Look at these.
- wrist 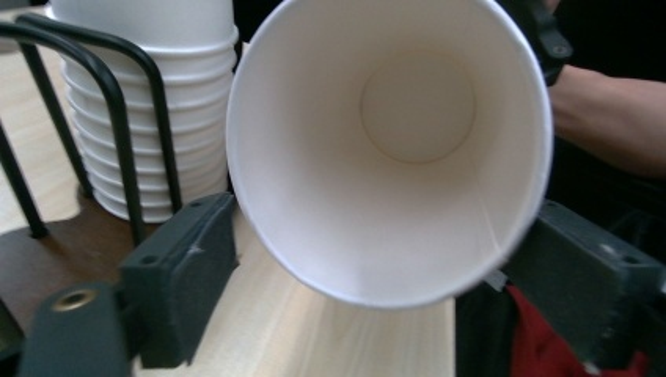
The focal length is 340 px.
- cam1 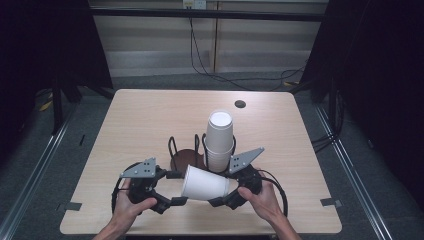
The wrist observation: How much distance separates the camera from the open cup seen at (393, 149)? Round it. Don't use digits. Sixteen centimetres.
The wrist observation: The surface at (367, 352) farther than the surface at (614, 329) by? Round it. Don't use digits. Fourteen centimetres.
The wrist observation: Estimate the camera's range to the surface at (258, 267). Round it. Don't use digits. Twenty-two centimetres.
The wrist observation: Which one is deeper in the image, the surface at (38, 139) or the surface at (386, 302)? The surface at (38, 139).
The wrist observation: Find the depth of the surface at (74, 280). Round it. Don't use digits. Eighteen centimetres.
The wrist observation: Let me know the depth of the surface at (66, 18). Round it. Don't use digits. Fifteen centimetres.
